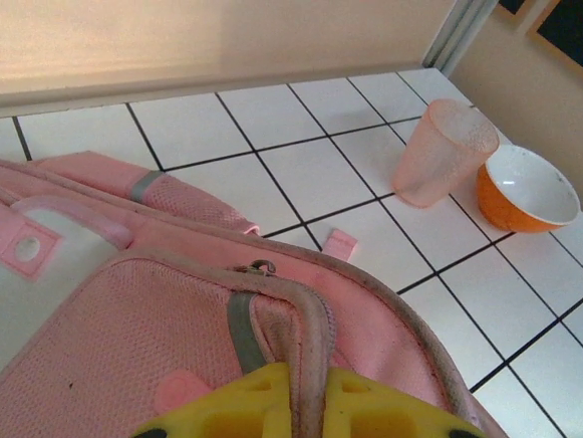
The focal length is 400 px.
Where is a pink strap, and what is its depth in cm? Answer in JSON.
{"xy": [340, 245], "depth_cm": 37.9}
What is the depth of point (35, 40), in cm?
34.9
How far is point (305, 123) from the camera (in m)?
0.470
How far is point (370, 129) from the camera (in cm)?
50.1
